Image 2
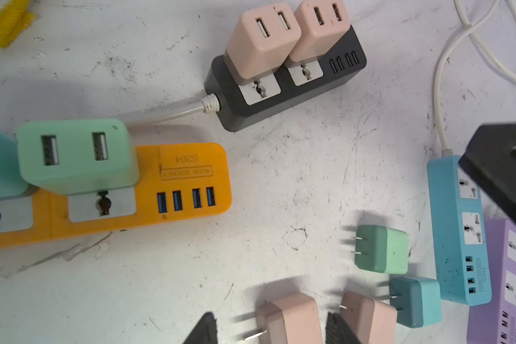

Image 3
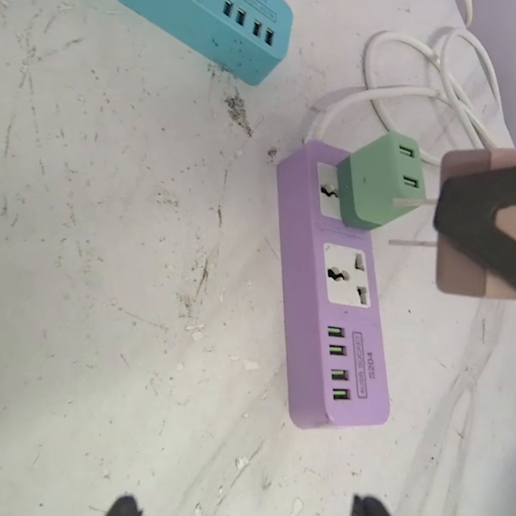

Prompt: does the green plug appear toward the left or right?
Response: Right

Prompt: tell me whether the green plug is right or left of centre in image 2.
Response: Right

